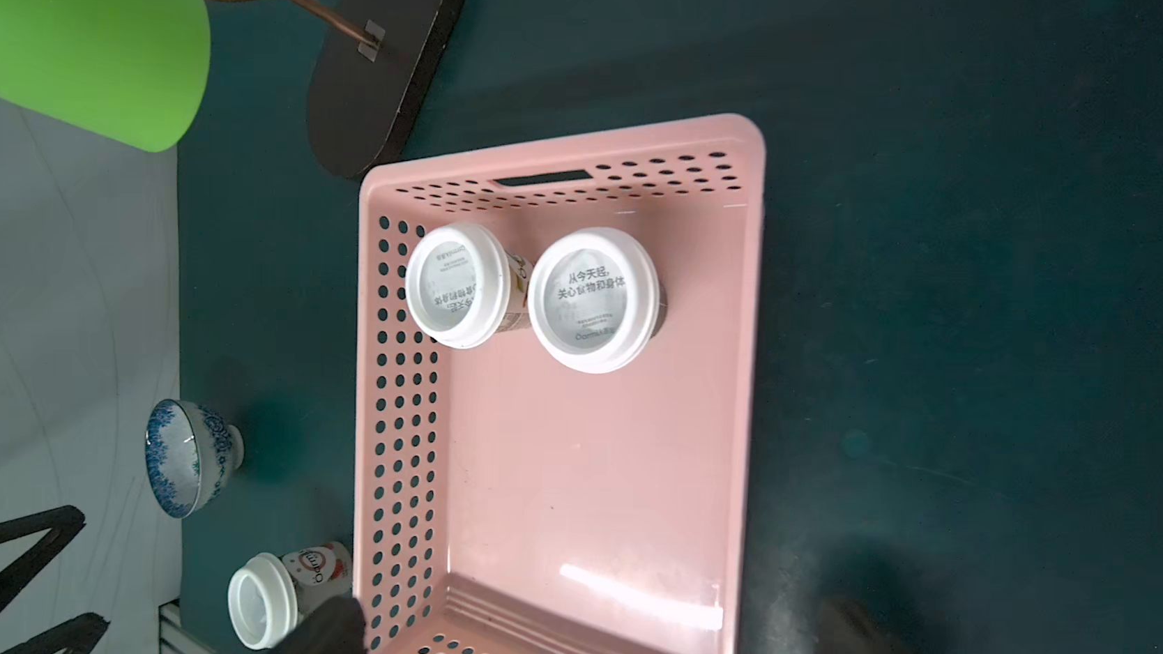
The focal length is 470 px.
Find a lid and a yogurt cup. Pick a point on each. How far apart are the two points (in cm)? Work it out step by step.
Lid: pixel (596, 278), depth ≈ 24.5 cm
Yogurt cup: pixel (466, 284), depth ≈ 28.4 cm
Offset across the image ≈ 7.8 cm
Depth offset = 28.4 - 24.5 = 3.9 cm
Distance = √(offset across the image² + depth offset²) = √(7.8² + 3.9²) = 8.7 cm
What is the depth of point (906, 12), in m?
0.243
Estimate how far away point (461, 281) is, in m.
0.284
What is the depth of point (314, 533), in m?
0.480
